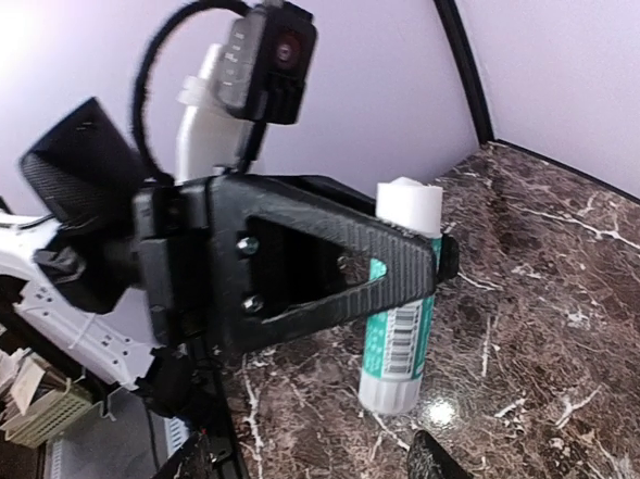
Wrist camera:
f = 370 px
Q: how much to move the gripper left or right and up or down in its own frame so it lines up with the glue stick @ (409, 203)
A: It's 1.2 inches right and 2.2 inches up in the gripper's frame.
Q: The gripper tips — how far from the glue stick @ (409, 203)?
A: Looks like 3.1 inches.
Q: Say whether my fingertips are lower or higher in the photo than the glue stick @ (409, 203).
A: In the photo, the fingertips appear lower than the glue stick @ (409, 203).
